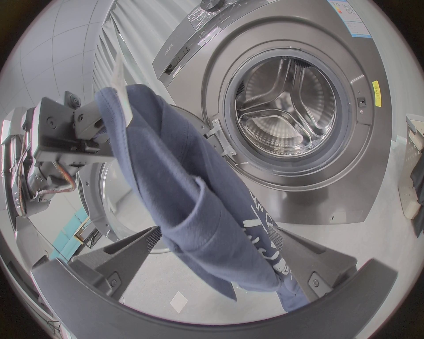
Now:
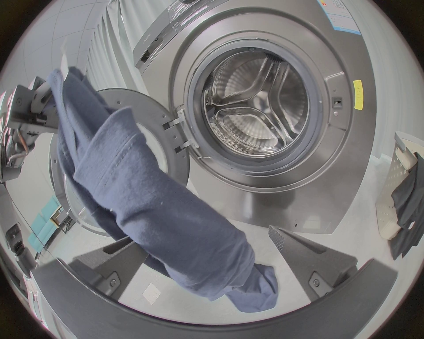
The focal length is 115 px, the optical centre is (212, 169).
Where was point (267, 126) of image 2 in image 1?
[291, 124]
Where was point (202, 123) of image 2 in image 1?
[236, 130]
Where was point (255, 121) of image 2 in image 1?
[278, 121]
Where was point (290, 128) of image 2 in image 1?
[314, 124]
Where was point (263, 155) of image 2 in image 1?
[296, 154]
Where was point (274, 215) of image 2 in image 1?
[311, 211]
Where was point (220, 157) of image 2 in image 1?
[259, 161]
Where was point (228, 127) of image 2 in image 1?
[251, 130]
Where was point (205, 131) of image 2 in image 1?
[240, 137]
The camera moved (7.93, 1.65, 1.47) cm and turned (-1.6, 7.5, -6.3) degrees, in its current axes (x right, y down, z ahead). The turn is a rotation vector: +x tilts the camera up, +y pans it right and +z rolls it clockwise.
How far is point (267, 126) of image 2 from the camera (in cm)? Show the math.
Same point in image 1: (291, 124)
Lens distortion: too large to triangulate
Estimated depth ≈ 48.6 cm
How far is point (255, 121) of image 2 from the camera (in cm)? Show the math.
Same point in image 1: (278, 121)
Lens distortion: too large to triangulate
Estimated depth ≈ 50.3 cm
